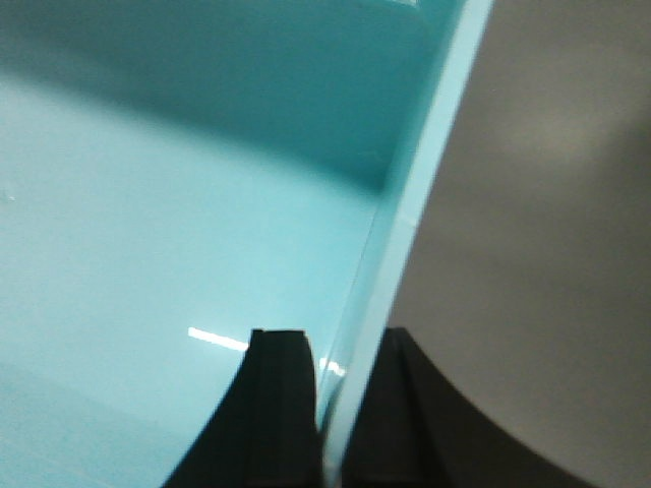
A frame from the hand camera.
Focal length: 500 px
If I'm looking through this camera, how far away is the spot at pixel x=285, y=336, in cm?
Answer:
The spot at pixel x=285, y=336 sits about 10.4 cm away.
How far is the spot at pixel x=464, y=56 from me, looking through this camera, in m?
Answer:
Looks like 0.104 m.
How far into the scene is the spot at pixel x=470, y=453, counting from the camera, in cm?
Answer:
Depth: 6.7 cm.
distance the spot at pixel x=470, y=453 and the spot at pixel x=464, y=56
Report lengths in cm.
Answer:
Roughly 7.5 cm.
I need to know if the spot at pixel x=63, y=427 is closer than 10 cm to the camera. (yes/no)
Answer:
no
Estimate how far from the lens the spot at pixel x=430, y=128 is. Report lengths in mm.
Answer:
It's about 104 mm away.
